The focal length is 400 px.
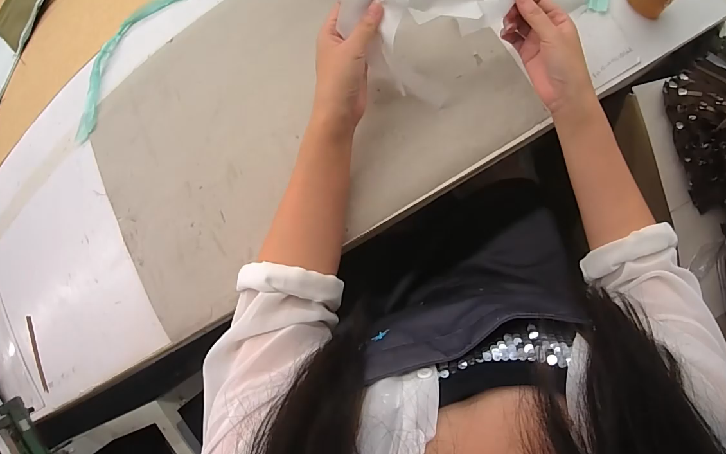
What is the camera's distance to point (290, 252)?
14.90 inches

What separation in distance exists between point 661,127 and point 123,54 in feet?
2.54

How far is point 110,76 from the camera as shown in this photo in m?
0.47

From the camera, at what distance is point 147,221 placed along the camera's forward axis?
0.46 meters

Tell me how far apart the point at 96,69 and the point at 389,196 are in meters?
0.48

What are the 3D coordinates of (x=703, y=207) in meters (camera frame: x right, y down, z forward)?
(0.469, -0.017, 0.396)

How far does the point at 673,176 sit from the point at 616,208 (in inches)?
7.45

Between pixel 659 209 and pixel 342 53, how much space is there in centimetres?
45.6

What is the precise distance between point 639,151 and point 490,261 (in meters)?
0.28

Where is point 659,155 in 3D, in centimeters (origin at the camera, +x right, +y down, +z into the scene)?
(39.3, -8.9, 41.1)

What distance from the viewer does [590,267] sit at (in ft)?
1.25

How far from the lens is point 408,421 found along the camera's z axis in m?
0.24

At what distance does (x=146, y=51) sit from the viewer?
46.1 centimetres

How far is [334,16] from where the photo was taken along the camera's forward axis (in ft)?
1.14

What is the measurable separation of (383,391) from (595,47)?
1.499 ft

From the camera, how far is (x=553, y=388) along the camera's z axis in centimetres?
22.8

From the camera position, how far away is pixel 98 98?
1.541 ft

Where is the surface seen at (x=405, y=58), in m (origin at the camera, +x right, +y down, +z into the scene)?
(0.047, -0.193, 0.423)
